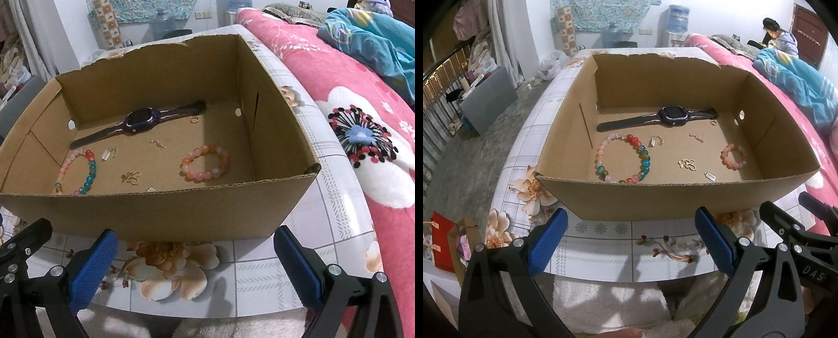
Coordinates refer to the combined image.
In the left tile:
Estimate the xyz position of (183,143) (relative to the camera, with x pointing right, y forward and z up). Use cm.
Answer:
(-3.1, 25.3, 3.3)

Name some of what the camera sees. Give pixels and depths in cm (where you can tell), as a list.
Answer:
- pink flowered bed (387, 156)
- smaller pink-orange bead bracelet (206, 164)
- small ring (193, 120)
- multicoloured bead bracelet (82, 173)
- gold butterfly charm (131, 178): 22.8 cm
- dark smartwatch (142, 122): 26.6 cm

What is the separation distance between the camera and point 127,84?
0.854 feet

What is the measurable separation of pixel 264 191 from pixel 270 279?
11.3 centimetres

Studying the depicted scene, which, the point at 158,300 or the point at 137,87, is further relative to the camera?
the point at 137,87

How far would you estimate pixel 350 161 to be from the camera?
0.21 metres

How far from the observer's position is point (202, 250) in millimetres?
174

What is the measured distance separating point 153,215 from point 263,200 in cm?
6.4

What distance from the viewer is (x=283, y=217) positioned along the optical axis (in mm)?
127

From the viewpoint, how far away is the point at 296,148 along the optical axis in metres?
0.10

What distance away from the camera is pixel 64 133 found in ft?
0.86

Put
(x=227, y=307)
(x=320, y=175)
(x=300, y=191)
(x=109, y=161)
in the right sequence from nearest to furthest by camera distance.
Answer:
(x=300, y=191) < (x=227, y=307) < (x=320, y=175) < (x=109, y=161)

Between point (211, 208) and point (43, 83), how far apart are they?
79.57 inches

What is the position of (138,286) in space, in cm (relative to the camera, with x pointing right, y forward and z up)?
(-6.4, 15.4, -11.2)

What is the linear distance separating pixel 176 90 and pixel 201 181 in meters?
0.15

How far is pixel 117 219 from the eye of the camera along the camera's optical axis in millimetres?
120

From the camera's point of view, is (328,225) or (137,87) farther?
(137,87)

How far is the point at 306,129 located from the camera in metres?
0.23
